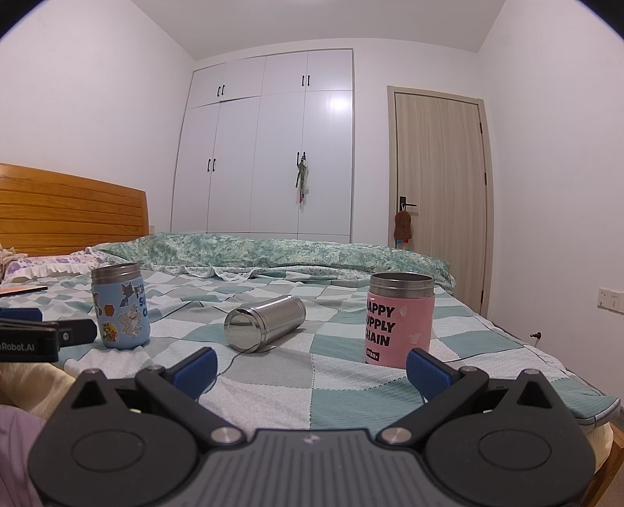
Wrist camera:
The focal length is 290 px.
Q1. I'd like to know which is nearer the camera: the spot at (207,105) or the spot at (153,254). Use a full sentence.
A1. Between the spot at (207,105) and the spot at (153,254), the one more in the foreground is the spot at (153,254).

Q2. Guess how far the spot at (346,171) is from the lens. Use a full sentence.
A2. In this image, the depth of the spot at (346,171) is roughly 2.23 metres.

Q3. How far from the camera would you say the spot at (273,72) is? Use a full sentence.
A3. The spot at (273,72) sits 2.23 metres from the camera.

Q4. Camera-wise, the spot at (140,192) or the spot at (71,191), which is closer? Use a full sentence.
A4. From the camera's viewpoint, the closer of the spot at (140,192) and the spot at (71,191) is the spot at (71,191).

